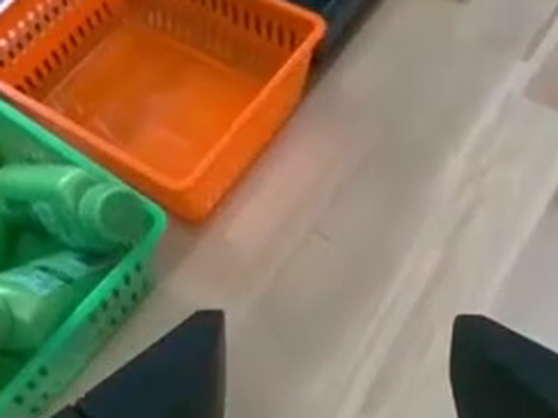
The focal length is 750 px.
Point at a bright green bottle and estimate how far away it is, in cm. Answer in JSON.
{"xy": [17, 306], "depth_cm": 27.7}
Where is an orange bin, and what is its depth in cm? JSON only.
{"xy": [148, 53], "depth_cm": 42.2}
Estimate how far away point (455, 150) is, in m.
0.38
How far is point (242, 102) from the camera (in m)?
0.40
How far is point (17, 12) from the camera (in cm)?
38.1
